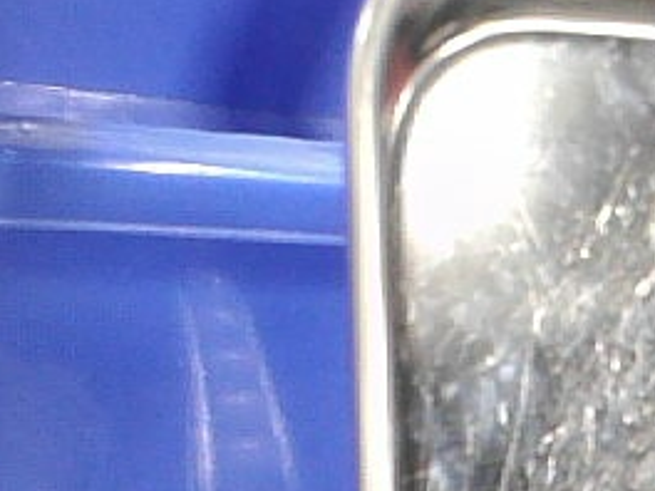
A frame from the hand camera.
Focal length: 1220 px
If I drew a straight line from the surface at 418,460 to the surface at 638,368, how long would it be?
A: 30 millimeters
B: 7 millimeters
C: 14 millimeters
A: 30 millimeters

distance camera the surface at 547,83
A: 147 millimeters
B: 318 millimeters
A: 147 millimeters

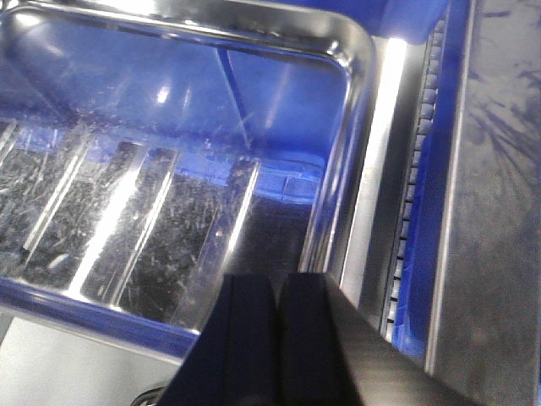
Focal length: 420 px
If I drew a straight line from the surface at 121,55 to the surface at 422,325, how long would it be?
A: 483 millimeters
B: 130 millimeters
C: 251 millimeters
C: 251 millimeters

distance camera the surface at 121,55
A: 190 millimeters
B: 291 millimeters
B: 291 millimeters

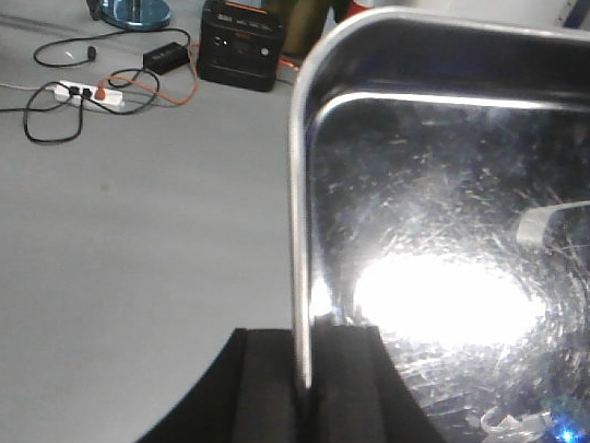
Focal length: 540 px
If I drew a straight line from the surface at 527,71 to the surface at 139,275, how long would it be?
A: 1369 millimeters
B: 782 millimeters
A: 1369 millimeters

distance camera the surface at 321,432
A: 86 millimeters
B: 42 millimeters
A: 86 millimeters

